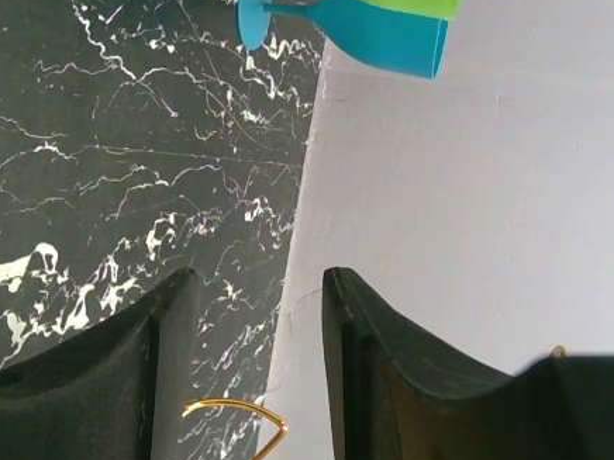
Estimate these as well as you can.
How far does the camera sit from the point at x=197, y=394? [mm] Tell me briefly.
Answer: In this image, the depth of the point at x=197, y=394 is roughly 541 mm.
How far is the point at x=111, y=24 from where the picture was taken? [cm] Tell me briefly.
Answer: The point at x=111, y=24 has a depth from the camera of 29.9 cm.
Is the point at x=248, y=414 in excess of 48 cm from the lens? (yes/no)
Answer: Yes
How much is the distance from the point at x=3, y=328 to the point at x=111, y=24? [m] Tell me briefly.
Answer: The distance of the point at x=3, y=328 from the point at x=111, y=24 is about 0.170 m.
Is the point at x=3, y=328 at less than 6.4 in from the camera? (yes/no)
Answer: No
